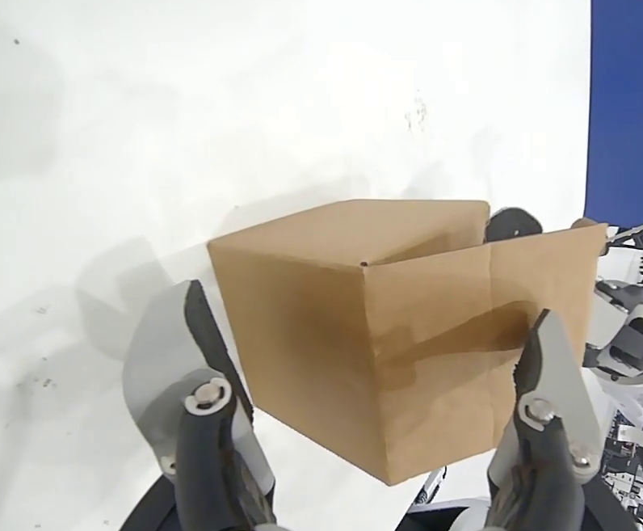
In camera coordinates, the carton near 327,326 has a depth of 117 mm.
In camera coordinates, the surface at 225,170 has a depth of 162 mm.
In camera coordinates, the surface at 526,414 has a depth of 79 mm.
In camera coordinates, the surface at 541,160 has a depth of 400 mm.
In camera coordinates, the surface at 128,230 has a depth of 140 mm.
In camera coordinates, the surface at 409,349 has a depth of 108 mm.
